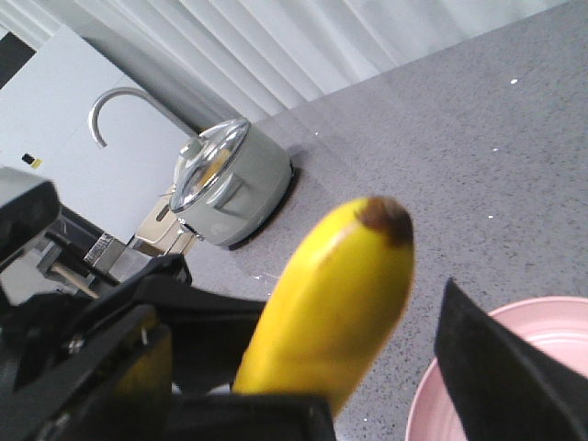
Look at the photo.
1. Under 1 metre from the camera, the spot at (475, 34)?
Yep.
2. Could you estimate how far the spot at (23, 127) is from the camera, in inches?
I'd estimate 65.2 inches.
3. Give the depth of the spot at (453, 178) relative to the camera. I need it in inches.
Somewhere near 21.3 inches.
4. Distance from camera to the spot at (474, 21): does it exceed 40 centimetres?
Yep.
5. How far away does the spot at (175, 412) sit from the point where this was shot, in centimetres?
Close to 14.4 centimetres.
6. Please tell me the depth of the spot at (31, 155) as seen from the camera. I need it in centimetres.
Close to 168.1 centimetres.
